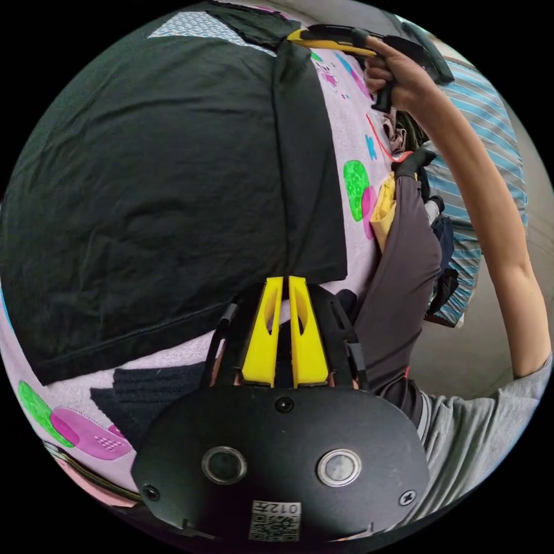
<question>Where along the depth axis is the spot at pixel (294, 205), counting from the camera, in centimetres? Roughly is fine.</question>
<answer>18 cm</answer>
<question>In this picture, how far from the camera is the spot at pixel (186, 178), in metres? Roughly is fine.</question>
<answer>0.11 m</answer>
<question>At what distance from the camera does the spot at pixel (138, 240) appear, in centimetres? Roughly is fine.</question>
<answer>10 cm</answer>
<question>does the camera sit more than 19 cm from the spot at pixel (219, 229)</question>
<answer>no</answer>
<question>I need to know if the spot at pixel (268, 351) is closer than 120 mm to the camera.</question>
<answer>yes</answer>
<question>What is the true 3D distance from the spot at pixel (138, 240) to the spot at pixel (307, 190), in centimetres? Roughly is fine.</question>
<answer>20 cm</answer>
